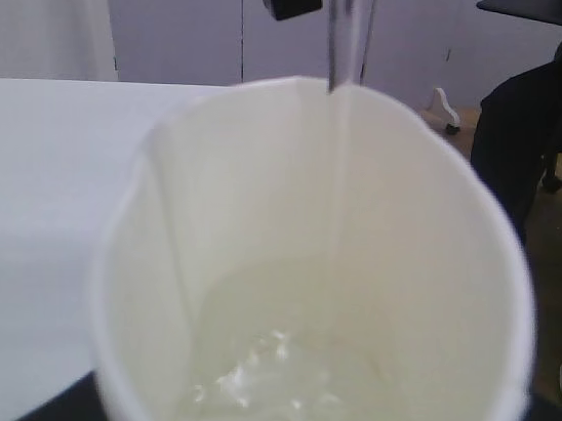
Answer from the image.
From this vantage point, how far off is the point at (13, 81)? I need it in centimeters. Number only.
44.3
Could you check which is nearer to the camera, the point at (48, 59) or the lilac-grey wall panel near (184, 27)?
point at (48, 59)
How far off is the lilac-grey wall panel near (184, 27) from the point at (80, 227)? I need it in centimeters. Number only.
125.3
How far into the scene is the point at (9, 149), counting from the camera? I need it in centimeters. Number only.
35.5
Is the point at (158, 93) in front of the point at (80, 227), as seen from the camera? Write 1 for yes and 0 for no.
0
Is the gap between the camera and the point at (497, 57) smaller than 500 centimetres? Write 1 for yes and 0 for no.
1
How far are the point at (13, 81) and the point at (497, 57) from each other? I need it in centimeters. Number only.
181.0
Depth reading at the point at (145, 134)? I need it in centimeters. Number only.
38.2
